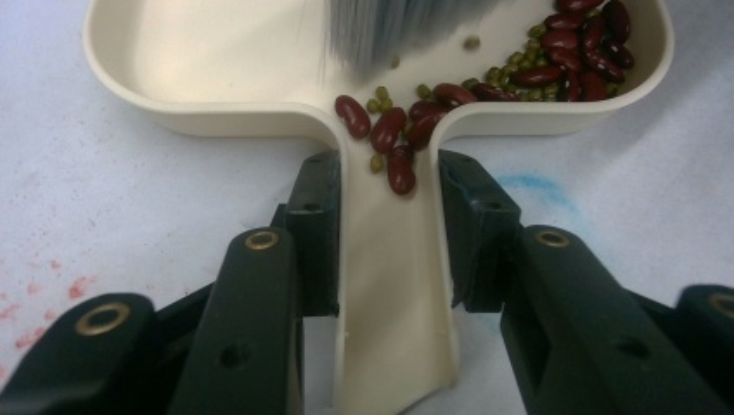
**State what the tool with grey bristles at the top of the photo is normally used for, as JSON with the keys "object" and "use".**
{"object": "brush", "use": "sweeping or brushing"}

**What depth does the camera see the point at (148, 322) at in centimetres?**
About 4.3 cm.

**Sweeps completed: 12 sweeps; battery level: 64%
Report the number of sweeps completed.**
12 sweeps

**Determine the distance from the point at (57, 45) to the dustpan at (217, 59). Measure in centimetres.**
About 6.4 cm.

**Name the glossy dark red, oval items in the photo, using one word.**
Beans

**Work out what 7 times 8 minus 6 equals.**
It equals 50

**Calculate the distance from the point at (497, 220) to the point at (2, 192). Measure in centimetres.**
About 14.4 cm.

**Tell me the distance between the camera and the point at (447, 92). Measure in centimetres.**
About 10.7 cm.

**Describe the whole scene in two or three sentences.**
A dark two-fingered gripper is positioned around the narrow channel of a cream-coloured pan holding dark red beans and small green ones. Grey bristles reach into the pan from the top. The white surface underneath has red and blue marks on it.

